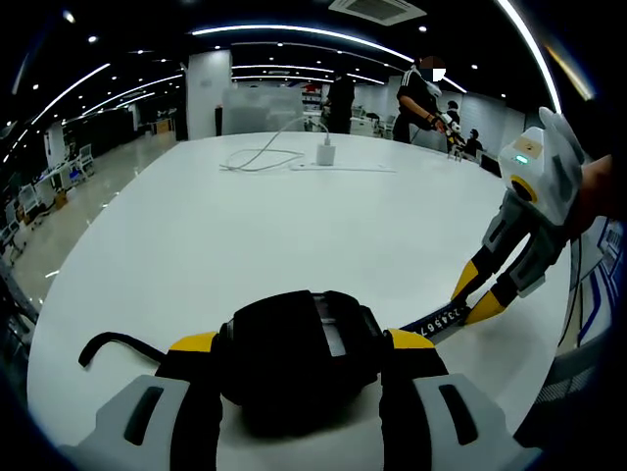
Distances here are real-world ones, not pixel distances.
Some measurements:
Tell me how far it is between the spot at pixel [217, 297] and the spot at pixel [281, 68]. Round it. 244 in
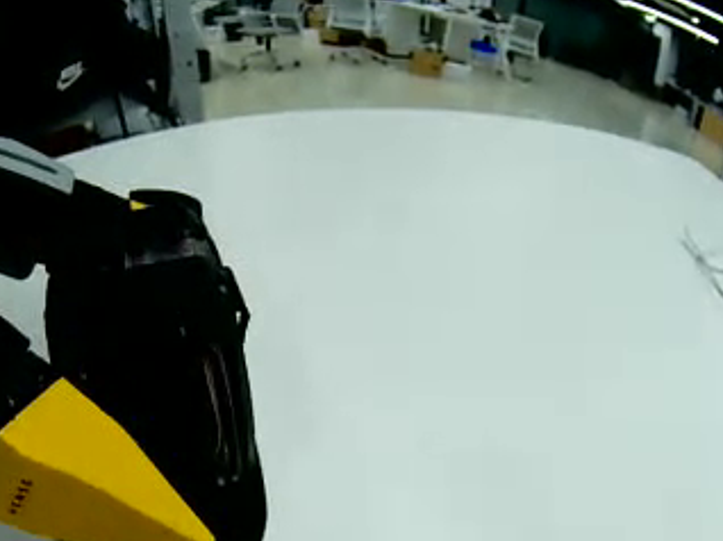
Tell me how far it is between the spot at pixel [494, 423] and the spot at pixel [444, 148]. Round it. 12 in
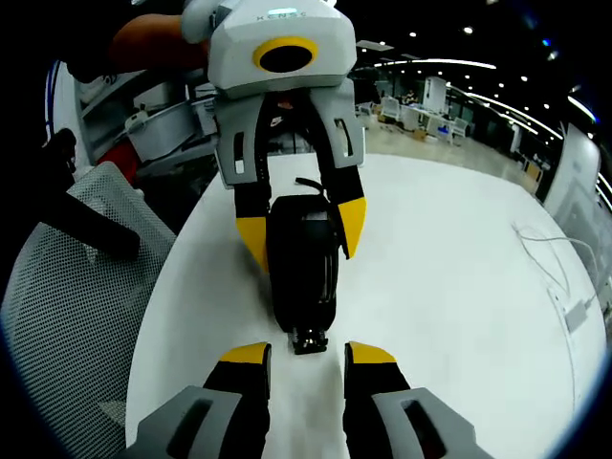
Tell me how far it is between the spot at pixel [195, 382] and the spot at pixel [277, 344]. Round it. 3 in
